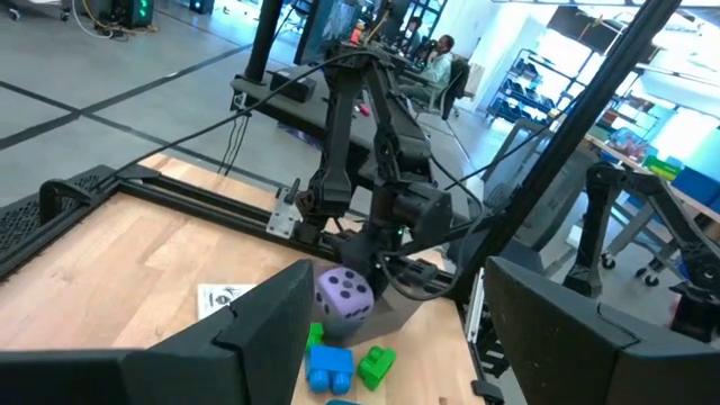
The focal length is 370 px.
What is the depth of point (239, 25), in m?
5.10
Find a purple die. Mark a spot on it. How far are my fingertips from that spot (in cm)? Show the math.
Where the fingertips would meet: at (396, 269), depth ≈ 11.0 cm
Purple die: at (343, 293), depth ≈ 56.7 cm
Forward = object depth − fingertip depth = 56.7 − 11.0 = 45.7 cm
Right of the fingertips ≈ -4.0 cm
Down from the fingertips ≈ 11.6 cm
Straight-line distance = √(forward² + right² + down²) = √(45.7² + (-4.0)² + 11.6²) = 47.3 cm
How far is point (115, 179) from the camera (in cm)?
66.6
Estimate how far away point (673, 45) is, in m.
4.31
